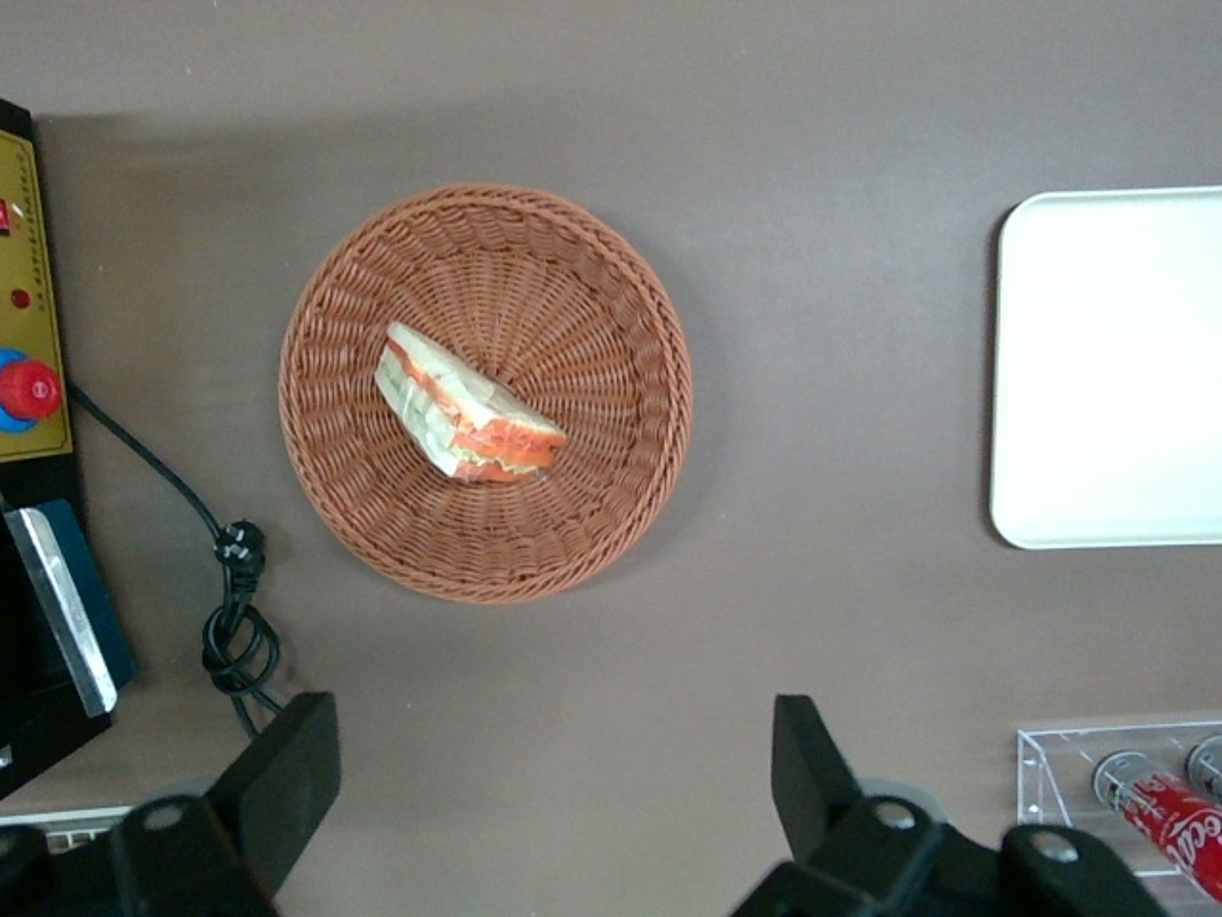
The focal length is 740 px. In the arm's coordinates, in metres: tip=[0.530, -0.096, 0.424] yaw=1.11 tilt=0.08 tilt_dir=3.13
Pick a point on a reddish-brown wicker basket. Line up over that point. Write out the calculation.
Reddish-brown wicker basket: at (503, 272)
Going straight down, the gripper lands at: (615, 490)
Gap right in the image ≈ -0.083 m
Gap up in the image ≈ 0.162 m
Image right, in the arm's axes = (cos(yaw), sin(yaw)) = (cos(1.11), sin(1.11)) = (0.445, 0.896)
Image up, in the arm's axes = (-sin(yaw), cos(yaw)) = (-0.896, 0.445)
Move = gap right * image right + gap up * image up = -0.083 * (0.445, 0.896) + 0.162 * (-0.896, 0.445) = (-0.182, -0.002) m
Target = tip + move = (0.530, -0.096) + (-0.182, -0.002) = (0.348, -0.098) m
Length of the move = sqrt((-0.182)^2 + (-0.002)^2) = 0.182 m
Lined up before the move (within 0.02 m)? 0.182 >= 0.02, so no
